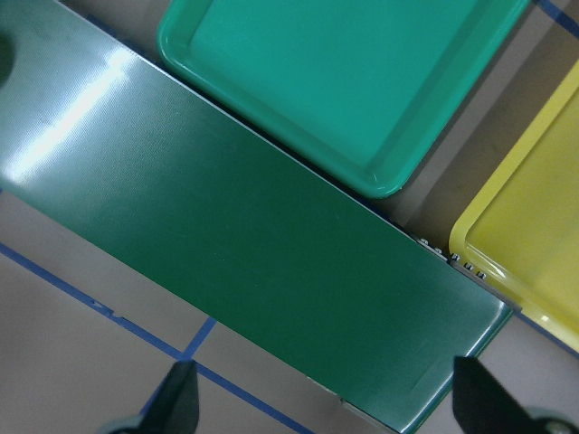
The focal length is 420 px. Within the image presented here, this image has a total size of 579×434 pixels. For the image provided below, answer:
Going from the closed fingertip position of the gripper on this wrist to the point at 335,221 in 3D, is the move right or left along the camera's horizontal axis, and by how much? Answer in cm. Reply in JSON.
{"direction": "right", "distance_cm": 2.3}

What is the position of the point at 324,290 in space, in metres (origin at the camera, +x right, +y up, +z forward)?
(0.028, -0.062, 0.352)

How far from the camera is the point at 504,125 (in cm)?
39.4

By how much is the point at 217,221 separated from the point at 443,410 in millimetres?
327

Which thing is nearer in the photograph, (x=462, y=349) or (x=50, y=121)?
(x=50, y=121)

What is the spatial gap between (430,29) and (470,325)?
0.856 feet

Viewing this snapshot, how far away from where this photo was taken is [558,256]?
16.45 inches

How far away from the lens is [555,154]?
1.303 feet

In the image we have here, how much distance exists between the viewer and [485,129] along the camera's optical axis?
395 mm

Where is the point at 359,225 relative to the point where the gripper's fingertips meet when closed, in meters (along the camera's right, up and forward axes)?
(0.043, 0.051, 0.179)

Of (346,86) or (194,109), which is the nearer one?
(194,109)

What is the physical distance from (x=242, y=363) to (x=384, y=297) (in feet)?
0.594

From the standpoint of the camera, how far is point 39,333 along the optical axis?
1.444 ft

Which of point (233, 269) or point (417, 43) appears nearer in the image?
point (233, 269)

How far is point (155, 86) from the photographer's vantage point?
0.320 m

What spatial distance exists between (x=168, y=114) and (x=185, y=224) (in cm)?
8.8

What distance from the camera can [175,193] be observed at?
0.336 meters

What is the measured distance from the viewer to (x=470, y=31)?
14.66 inches

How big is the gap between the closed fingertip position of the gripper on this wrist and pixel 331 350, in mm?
211

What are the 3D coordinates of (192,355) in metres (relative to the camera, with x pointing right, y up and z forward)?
(-0.104, -0.146, 0.442)

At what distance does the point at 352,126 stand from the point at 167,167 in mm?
171

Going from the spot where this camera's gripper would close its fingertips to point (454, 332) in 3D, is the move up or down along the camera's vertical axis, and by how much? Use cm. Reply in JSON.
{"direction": "down", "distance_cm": 4.1}

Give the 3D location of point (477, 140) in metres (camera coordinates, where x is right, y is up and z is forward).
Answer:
(0.175, 0.072, 0.397)

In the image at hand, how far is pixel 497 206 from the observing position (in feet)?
1.337

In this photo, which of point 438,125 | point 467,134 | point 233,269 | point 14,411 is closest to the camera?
point 233,269

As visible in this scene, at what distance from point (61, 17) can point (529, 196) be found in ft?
1.415

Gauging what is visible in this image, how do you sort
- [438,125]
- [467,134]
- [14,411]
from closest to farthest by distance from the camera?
[438,125]
[467,134]
[14,411]
